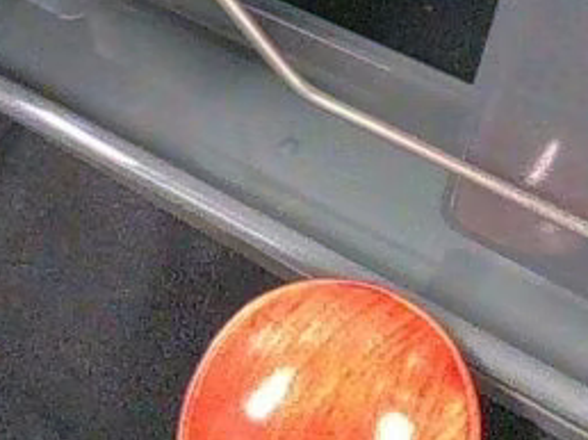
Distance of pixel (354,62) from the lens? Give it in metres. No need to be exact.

Approx. 0.24 metres.

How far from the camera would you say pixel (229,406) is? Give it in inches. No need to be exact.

Approx. 8 inches.

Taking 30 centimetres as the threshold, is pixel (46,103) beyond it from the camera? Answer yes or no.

No.

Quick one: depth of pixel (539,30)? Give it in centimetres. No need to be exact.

Approx. 13 centimetres.

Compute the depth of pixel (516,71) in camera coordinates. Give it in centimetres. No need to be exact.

Approx. 14 centimetres.

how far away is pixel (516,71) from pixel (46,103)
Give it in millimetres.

Approx. 130 millimetres.

